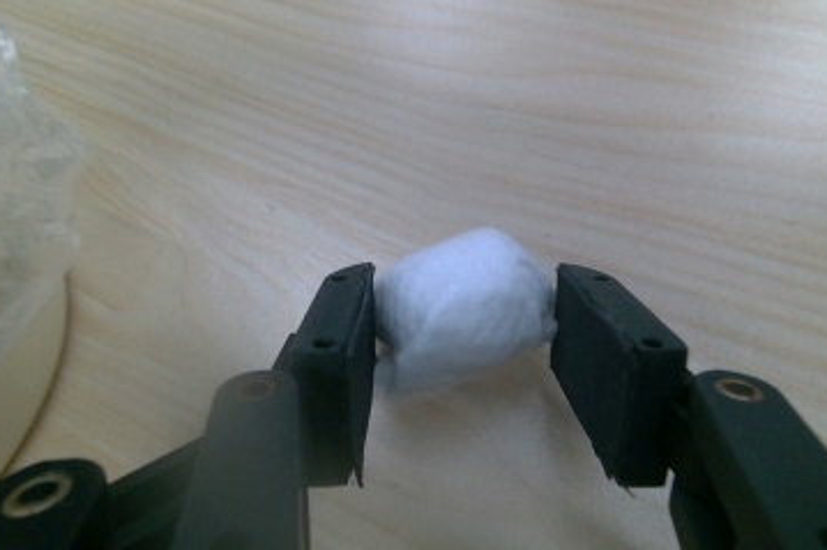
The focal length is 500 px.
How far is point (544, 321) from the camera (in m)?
0.097
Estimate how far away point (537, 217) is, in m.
0.144
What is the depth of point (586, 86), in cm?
16.5
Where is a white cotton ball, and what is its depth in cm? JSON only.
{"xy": [464, 295], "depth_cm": 9.2}
